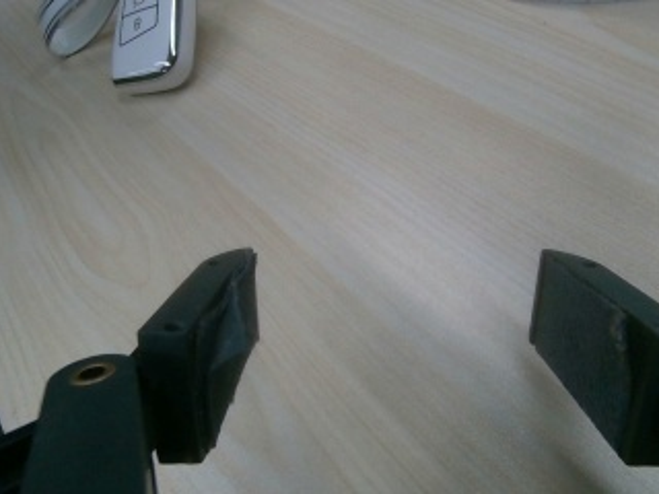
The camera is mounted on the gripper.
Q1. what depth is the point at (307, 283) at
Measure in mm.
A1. 146 millimetres.

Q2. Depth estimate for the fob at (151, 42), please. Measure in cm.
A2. 20.6 centimetres.

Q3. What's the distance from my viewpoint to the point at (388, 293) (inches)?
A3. 5.4 inches.

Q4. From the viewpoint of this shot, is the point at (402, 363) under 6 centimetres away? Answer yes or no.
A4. No.

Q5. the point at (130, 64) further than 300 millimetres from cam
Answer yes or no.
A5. No.

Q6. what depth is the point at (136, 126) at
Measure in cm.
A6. 21.2 centimetres.

